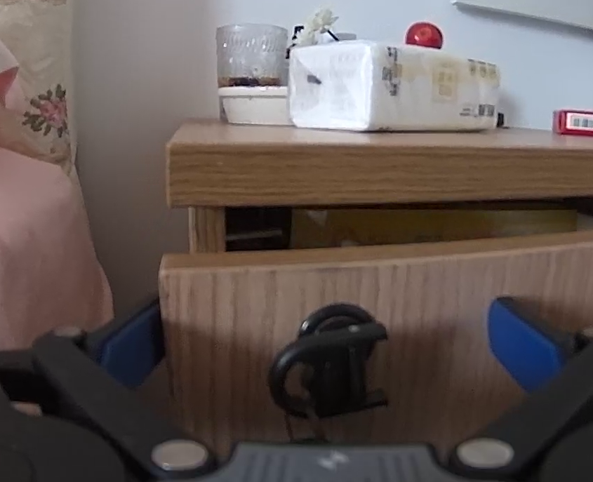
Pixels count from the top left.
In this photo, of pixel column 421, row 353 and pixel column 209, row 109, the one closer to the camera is pixel column 421, row 353.
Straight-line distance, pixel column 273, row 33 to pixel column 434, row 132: 0.234 meters.
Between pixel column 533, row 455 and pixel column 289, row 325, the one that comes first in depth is pixel column 533, row 455.
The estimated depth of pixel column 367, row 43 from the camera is 0.289 meters.
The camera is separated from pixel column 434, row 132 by 0.332 meters.
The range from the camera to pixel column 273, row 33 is 0.486 meters.
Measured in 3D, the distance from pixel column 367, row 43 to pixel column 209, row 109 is 0.369 meters.
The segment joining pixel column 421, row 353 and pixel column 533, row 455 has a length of 0.079 meters.
